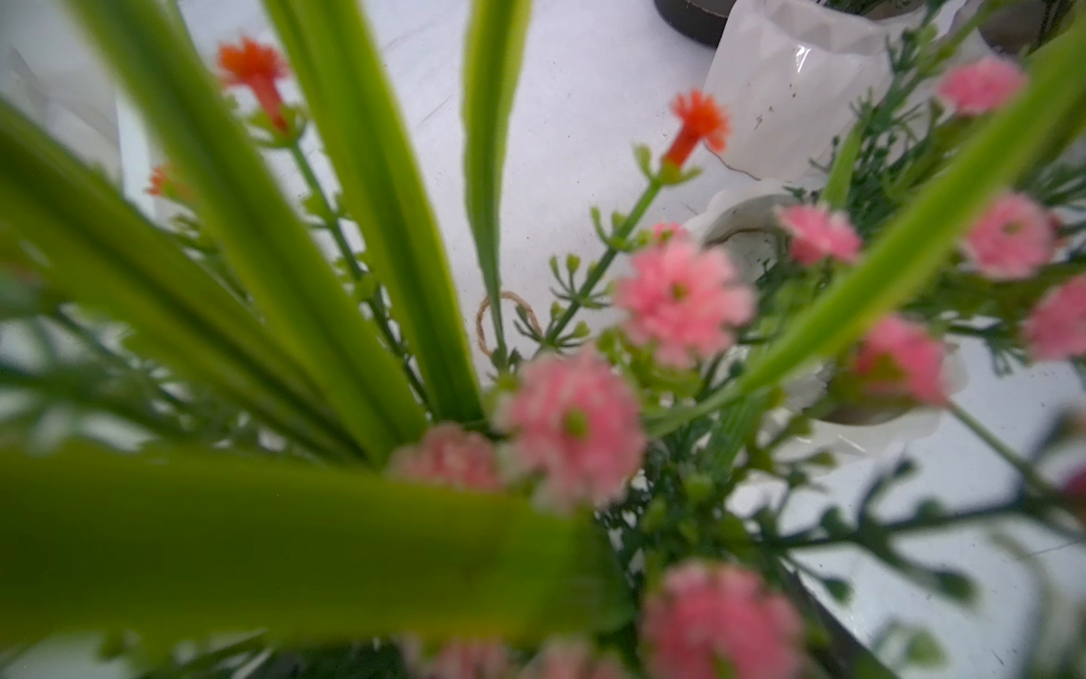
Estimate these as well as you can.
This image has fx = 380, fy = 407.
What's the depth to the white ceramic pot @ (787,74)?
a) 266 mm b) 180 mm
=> b
